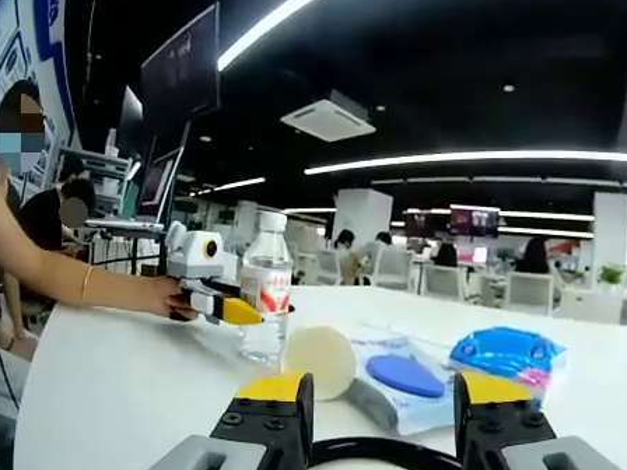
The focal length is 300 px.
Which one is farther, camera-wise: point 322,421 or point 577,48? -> point 577,48
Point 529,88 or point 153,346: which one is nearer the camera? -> point 153,346
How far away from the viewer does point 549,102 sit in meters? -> 2.27
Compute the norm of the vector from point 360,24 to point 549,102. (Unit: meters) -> 2.20
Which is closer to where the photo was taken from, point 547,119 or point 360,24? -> point 360,24
